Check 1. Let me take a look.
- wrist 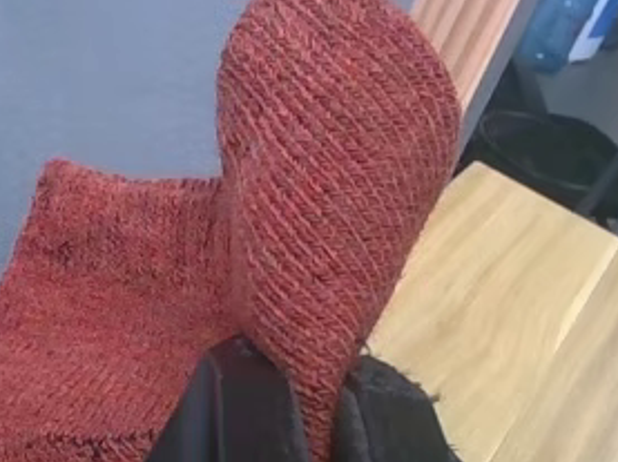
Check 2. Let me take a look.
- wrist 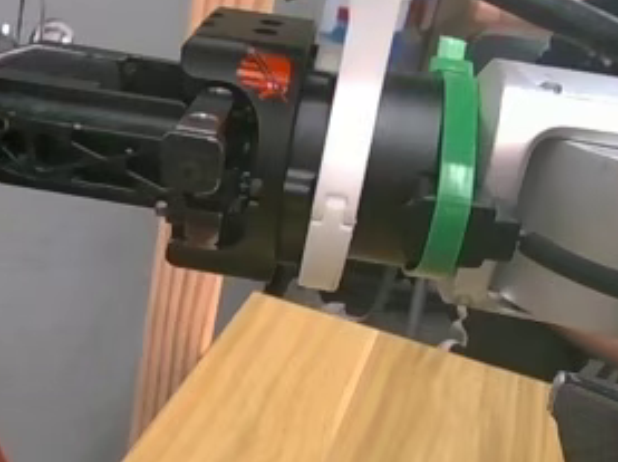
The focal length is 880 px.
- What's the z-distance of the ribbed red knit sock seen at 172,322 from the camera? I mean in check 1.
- Approx. 11 centimetres.
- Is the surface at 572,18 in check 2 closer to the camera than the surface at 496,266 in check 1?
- Yep.
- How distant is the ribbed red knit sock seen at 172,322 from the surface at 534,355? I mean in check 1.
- Approx. 31 centimetres.
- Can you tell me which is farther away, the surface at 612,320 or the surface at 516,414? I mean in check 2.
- The surface at 516,414.
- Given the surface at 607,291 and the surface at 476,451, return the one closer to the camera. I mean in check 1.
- The surface at 476,451.
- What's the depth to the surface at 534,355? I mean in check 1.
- Approx. 39 centimetres.
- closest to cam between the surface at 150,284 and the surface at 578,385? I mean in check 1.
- The surface at 150,284.
